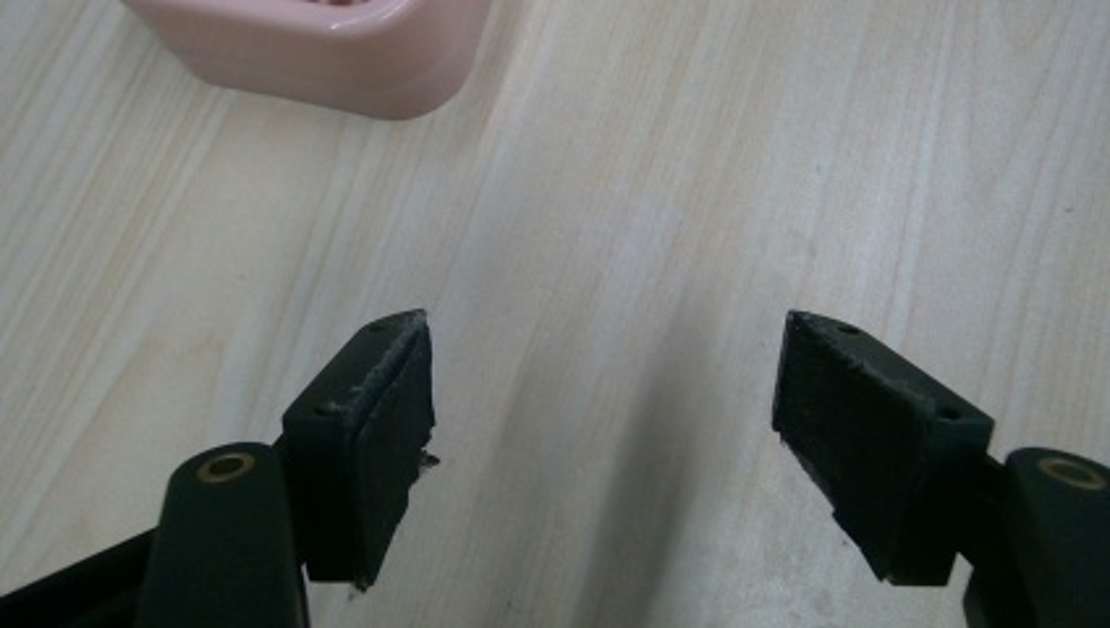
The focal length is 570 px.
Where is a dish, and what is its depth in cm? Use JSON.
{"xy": [325, 51], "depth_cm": 12.6}
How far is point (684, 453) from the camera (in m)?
0.131
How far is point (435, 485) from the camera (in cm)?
13.3
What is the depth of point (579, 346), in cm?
13.7
